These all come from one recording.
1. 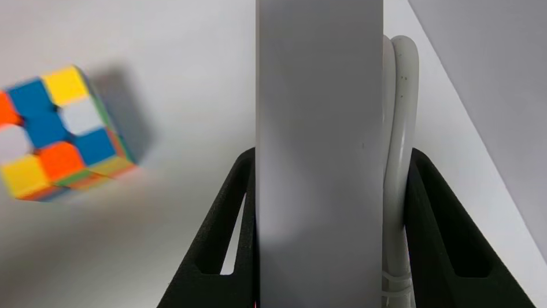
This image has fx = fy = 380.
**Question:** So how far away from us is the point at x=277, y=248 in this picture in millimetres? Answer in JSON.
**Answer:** {"answer_mm": 100}

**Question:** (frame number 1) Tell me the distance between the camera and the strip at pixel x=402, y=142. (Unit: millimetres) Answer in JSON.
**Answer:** {"answer_mm": 118}

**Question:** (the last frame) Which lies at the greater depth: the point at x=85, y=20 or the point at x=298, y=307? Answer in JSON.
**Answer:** {"answer": "point at x=85, y=20"}

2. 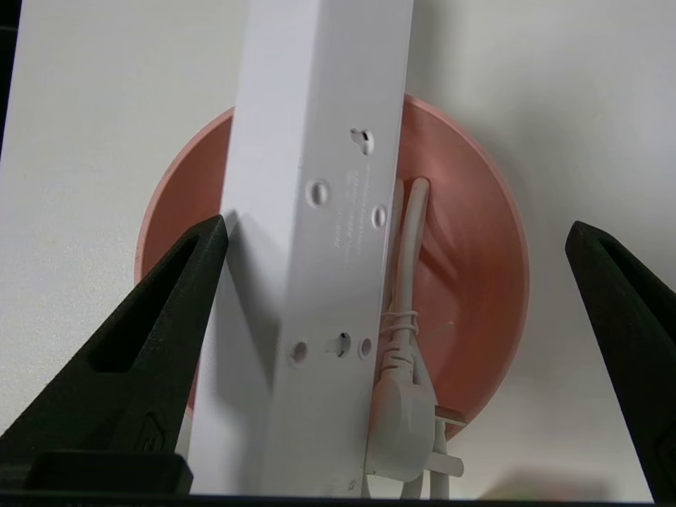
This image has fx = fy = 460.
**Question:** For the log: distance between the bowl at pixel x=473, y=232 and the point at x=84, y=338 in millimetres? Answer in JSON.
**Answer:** {"answer_mm": 205}

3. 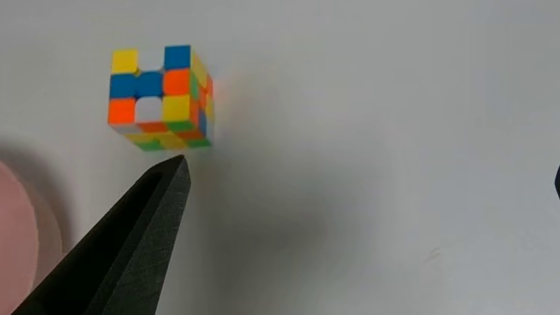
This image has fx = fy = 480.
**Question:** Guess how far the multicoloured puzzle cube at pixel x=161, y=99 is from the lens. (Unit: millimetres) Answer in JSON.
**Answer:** {"answer_mm": 327}

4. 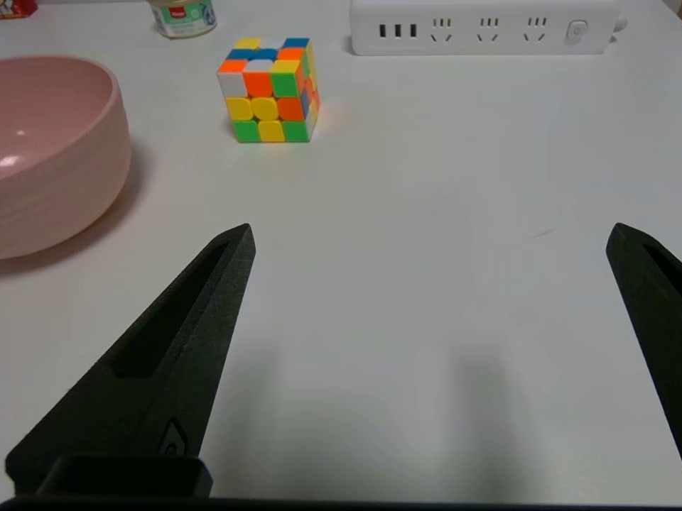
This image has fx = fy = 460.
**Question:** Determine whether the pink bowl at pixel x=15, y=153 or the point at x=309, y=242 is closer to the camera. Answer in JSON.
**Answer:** {"answer": "point at x=309, y=242"}

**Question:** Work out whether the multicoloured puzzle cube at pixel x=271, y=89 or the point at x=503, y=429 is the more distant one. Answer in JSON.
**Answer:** {"answer": "multicoloured puzzle cube at pixel x=271, y=89"}

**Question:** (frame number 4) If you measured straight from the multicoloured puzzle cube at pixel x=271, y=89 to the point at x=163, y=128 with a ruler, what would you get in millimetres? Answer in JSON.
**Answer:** {"answer_mm": 117}

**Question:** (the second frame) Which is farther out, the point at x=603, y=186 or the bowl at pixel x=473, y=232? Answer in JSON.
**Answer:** {"answer": "point at x=603, y=186"}

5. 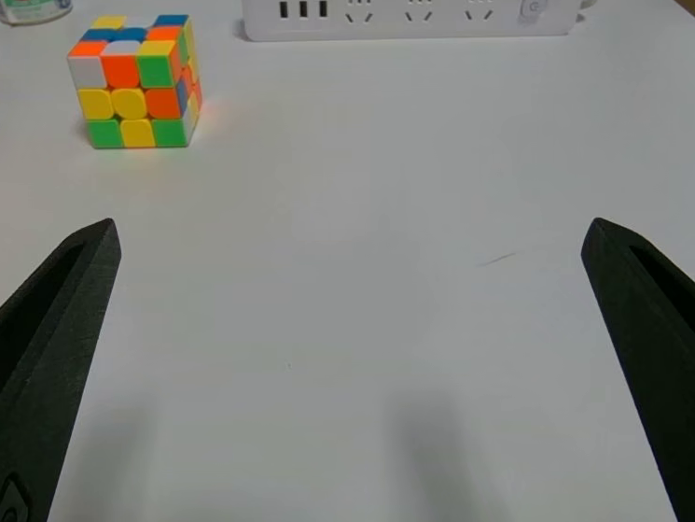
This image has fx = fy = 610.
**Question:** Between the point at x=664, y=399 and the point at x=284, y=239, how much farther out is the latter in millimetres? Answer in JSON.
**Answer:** {"answer_mm": 192}

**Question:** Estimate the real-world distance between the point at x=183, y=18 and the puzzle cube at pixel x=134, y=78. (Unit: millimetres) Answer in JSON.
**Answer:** {"answer_mm": 52}

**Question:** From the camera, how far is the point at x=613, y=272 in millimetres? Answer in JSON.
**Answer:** {"answer_mm": 111}

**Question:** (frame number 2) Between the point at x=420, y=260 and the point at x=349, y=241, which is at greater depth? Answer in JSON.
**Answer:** {"answer": "point at x=420, y=260"}

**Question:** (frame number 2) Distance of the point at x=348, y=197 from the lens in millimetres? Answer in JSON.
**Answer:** {"answer_mm": 137}

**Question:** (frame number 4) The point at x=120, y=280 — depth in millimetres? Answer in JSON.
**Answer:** {"answer_mm": 280}

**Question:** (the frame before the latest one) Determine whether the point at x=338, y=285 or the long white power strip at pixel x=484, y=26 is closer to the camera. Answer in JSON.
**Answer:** {"answer": "point at x=338, y=285"}

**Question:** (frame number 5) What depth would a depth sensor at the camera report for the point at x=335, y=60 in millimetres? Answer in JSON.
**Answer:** {"answer_mm": 427}

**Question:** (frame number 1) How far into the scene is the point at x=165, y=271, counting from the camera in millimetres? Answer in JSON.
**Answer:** {"answer_mm": 261}

